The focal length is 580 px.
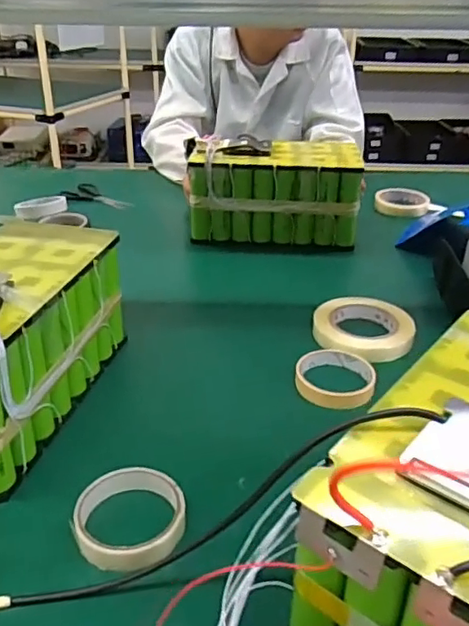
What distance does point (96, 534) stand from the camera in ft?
1.500

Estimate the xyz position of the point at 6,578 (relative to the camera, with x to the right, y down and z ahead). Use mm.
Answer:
(-169, 196, 431)

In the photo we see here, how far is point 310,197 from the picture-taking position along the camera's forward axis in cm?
89.3

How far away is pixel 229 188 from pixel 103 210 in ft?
1.022

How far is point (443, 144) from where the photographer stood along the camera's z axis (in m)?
2.683

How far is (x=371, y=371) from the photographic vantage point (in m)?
0.635

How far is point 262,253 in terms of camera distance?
97.7cm

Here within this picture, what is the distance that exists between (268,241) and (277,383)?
0.379m

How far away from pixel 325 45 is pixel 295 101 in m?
0.125

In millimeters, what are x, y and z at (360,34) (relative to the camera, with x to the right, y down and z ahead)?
(542, -1201, 2470)

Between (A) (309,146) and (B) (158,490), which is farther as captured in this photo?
(A) (309,146)

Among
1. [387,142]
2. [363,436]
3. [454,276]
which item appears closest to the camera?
[363,436]

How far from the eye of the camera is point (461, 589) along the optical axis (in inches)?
10.82

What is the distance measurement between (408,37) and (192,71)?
5.195 feet

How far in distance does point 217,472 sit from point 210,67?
94.6cm

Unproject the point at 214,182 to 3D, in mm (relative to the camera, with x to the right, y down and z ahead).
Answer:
(-31, -204, 897)

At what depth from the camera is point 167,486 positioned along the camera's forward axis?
484mm

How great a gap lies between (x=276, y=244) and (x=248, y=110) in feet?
1.418

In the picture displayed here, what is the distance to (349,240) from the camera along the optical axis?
919 mm

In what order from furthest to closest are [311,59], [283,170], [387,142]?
[387,142] → [311,59] → [283,170]

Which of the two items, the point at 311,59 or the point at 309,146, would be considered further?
the point at 311,59

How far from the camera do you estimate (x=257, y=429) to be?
56.9 centimetres

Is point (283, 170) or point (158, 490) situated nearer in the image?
point (158, 490)
